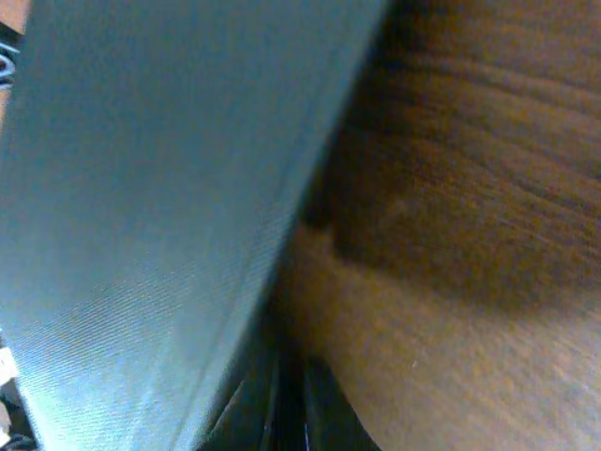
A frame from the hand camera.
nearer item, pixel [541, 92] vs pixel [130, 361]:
pixel [541, 92]
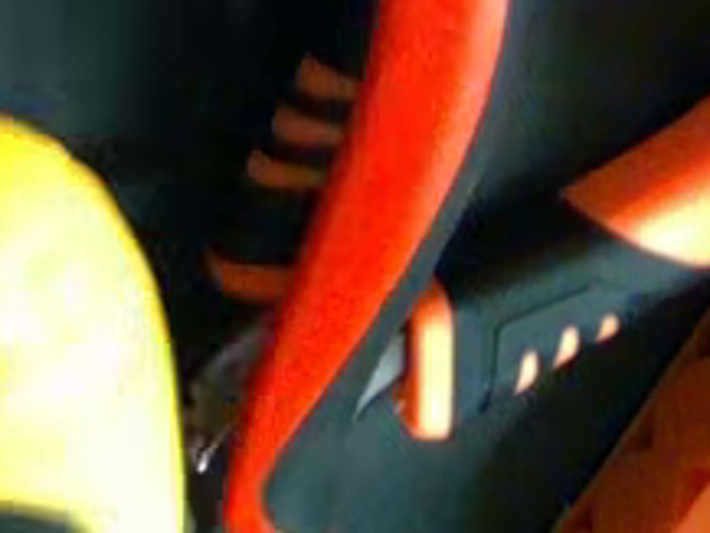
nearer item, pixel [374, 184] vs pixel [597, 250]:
pixel [374, 184]
